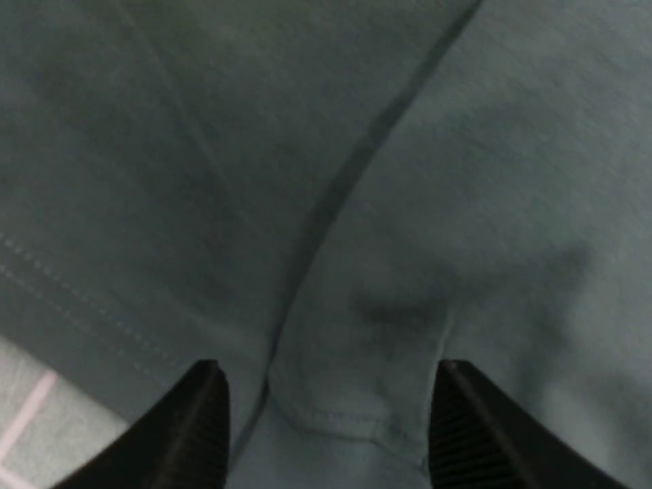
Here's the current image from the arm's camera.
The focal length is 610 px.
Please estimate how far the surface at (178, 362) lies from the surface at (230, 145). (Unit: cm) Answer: Approximately 5.1 centimeters
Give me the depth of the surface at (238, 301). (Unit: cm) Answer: Approximately 13.9 centimeters
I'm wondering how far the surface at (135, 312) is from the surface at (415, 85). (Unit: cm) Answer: Approximately 7.8 centimeters
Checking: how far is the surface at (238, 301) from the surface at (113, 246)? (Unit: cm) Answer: Approximately 3.0 centimeters
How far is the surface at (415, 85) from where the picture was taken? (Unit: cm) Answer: Approximately 12.3 centimeters
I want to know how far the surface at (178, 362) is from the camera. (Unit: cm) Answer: Approximately 13.9 centimeters
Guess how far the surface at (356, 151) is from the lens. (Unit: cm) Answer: Approximately 12.8 centimeters
